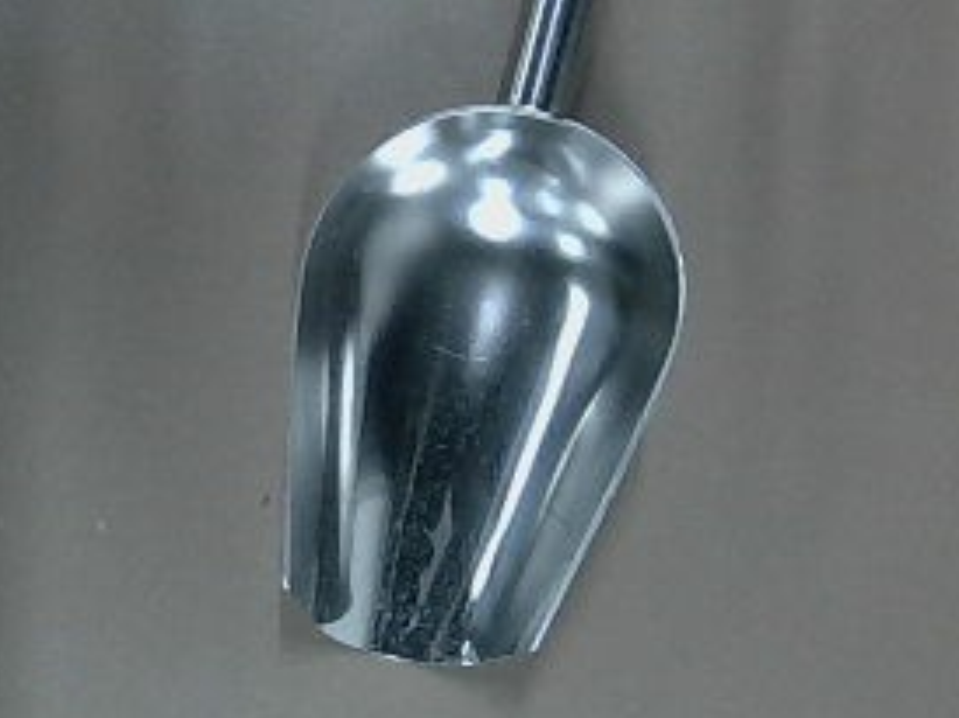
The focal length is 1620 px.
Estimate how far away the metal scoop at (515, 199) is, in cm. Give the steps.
Real span ≈ 8.1 cm
Endpoints: (345, 184), (666, 213)
Apparent span = sqrt((666 - 345)^2 + (213 - 184)^2) = 322 px
Distance from the camera = focal length * real span / apparent span = 1620 * 8.1 / 322 = 40.8 cm
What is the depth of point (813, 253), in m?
0.46
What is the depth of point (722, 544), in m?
0.45
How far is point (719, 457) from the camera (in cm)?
45.3
